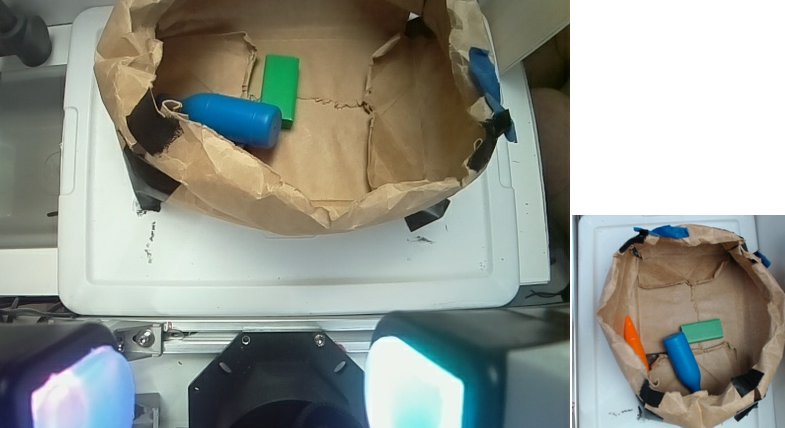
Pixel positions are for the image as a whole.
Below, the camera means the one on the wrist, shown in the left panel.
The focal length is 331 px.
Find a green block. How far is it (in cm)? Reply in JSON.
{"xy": [281, 88], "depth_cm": 28.1}
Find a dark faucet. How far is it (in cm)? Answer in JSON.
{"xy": [30, 41], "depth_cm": 30.6}
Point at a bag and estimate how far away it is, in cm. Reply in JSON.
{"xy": [262, 187], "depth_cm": 16.8}
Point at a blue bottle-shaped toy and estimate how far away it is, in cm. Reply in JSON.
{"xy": [233, 118], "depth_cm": 25.8}
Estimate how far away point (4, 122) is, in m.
0.362
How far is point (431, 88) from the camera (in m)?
0.283
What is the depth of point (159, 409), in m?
0.281
